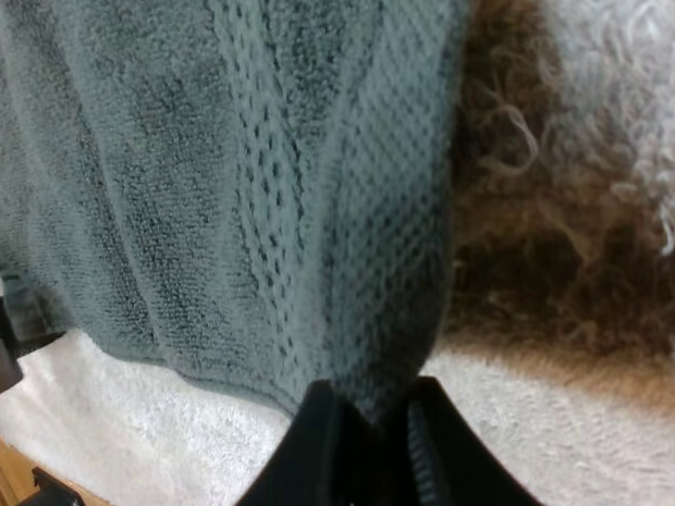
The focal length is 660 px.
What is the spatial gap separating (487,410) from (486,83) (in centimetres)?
7.1

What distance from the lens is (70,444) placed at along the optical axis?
15.13 inches

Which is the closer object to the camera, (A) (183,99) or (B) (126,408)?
(A) (183,99)

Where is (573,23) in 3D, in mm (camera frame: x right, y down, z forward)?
(36, -35, 101)

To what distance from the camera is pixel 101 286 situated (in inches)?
9.36

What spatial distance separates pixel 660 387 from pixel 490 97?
0.06m

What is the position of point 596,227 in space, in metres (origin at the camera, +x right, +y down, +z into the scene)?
(0.043, -0.004, 0.111)

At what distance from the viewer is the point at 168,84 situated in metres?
0.17

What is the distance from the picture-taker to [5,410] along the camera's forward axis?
459 millimetres

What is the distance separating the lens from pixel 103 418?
325mm

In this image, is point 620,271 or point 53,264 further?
point 53,264

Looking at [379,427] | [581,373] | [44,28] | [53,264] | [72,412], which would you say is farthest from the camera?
[72,412]

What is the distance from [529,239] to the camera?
121 mm

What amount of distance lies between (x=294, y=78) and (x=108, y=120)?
0.255 ft

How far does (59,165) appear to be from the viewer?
0.748ft

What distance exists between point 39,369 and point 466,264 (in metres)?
0.30

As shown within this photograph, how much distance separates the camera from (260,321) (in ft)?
0.58

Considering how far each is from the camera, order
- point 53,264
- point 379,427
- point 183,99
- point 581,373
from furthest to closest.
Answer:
point 53,264 > point 183,99 > point 581,373 > point 379,427

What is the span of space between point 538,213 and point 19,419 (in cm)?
42.4

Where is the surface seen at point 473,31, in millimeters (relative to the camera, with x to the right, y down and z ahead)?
(23, -37, 112)

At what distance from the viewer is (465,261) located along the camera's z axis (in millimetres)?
133

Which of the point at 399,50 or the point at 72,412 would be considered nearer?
the point at 399,50

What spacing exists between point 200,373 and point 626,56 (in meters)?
0.15
